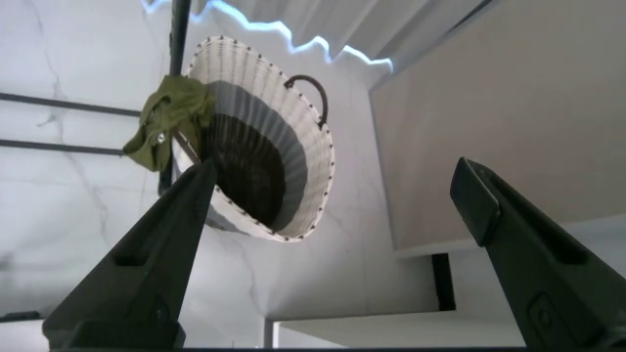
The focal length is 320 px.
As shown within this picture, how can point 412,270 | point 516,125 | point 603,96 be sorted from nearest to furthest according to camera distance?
point 603,96
point 516,125
point 412,270

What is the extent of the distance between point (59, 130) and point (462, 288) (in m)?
1.50

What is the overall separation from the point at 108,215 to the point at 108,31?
0.66 meters

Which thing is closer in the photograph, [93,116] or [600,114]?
[600,114]

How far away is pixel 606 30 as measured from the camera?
80.7 centimetres

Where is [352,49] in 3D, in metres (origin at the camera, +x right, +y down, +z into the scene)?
(0.210, -0.629, 1.552)

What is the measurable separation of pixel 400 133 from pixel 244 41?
0.77 m

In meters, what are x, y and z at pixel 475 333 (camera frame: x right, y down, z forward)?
(0.453, 0.430, 0.852)

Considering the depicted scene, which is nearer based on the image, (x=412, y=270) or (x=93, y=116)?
(x=93, y=116)

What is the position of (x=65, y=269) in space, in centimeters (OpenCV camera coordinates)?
(-67.8, 25.7, 86.3)

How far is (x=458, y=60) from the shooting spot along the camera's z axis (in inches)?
45.97

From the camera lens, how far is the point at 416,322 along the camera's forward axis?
1006 millimetres

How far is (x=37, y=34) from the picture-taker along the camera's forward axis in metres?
1.00

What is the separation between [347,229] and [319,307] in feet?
1.04

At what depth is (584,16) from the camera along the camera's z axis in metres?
0.85

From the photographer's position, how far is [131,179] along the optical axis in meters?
1.00

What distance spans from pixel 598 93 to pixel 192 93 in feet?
3.28

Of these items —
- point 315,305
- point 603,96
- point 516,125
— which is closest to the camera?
point 603,96

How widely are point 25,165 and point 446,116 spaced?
54.06 inches

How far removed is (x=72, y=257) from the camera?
2.880ft

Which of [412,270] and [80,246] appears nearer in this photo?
[80,246]

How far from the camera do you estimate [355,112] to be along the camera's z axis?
4.884 feet

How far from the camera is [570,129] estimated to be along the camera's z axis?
0.85 meters
